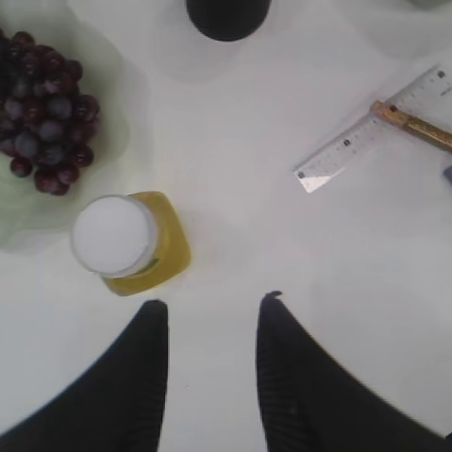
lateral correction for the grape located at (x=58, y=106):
Left.
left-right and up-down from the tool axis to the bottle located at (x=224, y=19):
Right: 1.3 cm, then up: 8.3 cm.
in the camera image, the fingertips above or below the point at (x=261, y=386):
Above.
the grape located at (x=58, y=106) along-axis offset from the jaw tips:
26.4 cm.
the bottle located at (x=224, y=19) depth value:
40.6 cm.
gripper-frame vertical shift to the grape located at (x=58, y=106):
Up: 1.9 cm.
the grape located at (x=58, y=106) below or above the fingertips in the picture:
Above.
